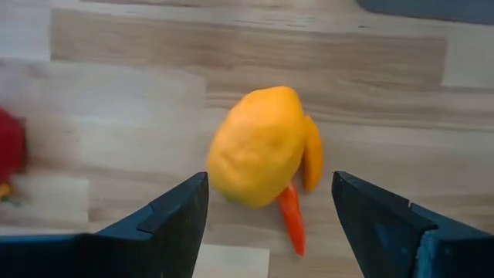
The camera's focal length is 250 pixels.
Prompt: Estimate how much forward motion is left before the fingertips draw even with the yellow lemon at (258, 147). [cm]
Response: About 3 cm, forward only.

